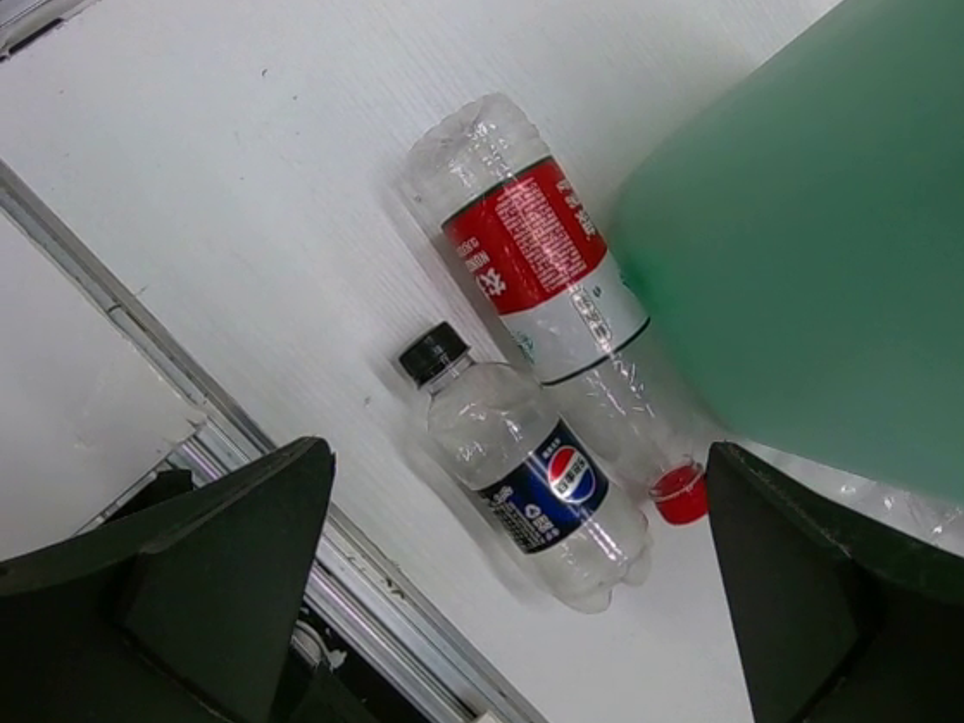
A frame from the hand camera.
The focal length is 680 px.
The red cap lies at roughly 13.7 inches from the camera.
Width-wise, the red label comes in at 2.3 inches.
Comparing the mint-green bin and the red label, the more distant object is the red label.
